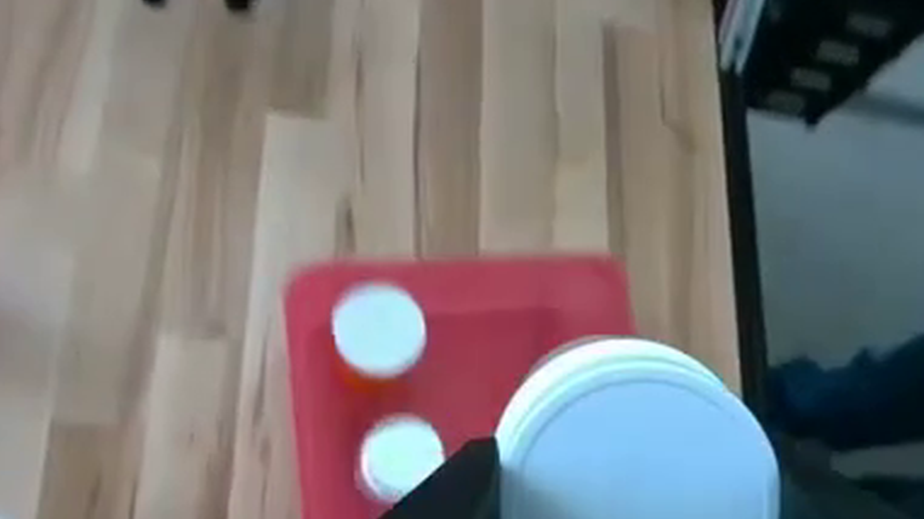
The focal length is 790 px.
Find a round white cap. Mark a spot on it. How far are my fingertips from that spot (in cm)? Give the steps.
Where the fingertips would meet: at (646, 489), depth: about 11.0 cm
Round white cap: at (377, 318), depth: about 39.7 cm
Forward = object depth - fingertip depth = 39.7 - 11.0 = 28.7 cm
Right of the fingertips: about -10.9 cm
Down from the fingertips: about -3.6 cm
Total distance = sqrt(forward^2 + right^2 + down^2) = sqrt(28.7^2 + (-10.9)^2 + (-3.6)^2) = 30.9 cm
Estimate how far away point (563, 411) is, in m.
0.095
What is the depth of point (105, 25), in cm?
45.3
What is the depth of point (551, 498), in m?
0.094
